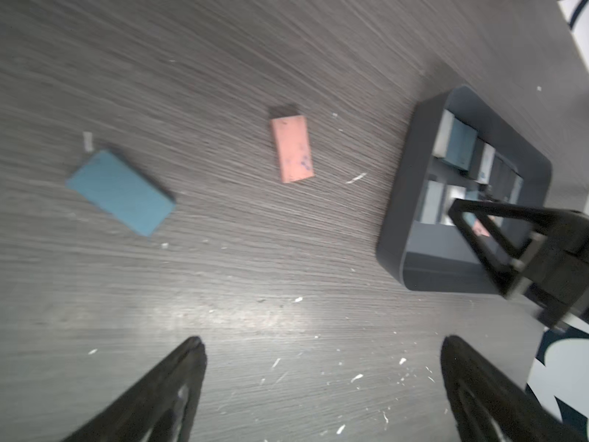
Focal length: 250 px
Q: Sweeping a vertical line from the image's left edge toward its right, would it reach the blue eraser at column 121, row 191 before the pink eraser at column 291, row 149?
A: yes
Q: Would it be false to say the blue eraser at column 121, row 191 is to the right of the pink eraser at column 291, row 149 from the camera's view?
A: yes
